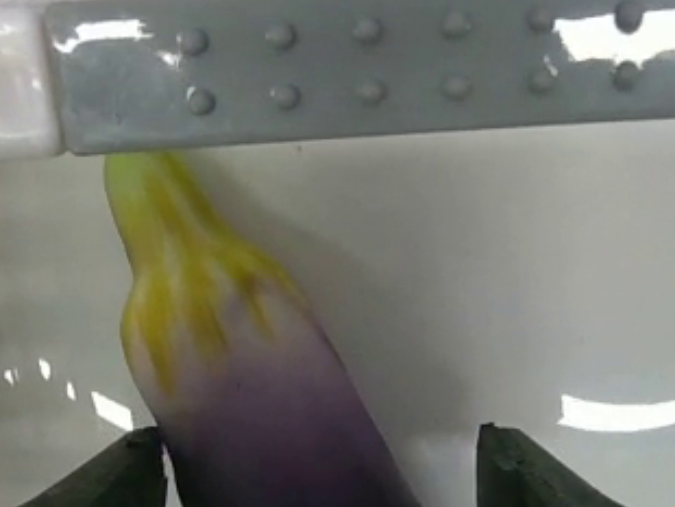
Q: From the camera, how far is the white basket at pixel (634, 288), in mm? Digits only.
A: 156
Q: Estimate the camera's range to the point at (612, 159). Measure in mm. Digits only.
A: 149
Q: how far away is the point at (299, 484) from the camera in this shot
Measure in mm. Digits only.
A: 122
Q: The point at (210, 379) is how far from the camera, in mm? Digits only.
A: 123
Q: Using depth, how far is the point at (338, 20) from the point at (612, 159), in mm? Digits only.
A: 97
